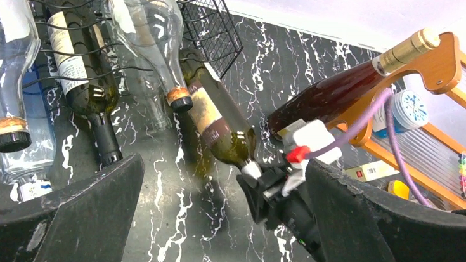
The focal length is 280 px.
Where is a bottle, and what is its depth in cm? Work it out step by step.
Pixel: (331, 95)
Opposite edges: (270, 130), (439, 38)
Apparent size = √((439 - 270)² + (130 - 38)²) = 192 px
Physical size ≈ 31.6 cm
Depth = focal length · physical size / apparent size = 280 · 31.6 / 192 = 46.1 cm
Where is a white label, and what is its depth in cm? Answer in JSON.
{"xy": [36, 189], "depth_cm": 33.1}
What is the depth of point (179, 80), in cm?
34.9
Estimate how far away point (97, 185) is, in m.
0.099
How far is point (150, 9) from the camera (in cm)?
36.2
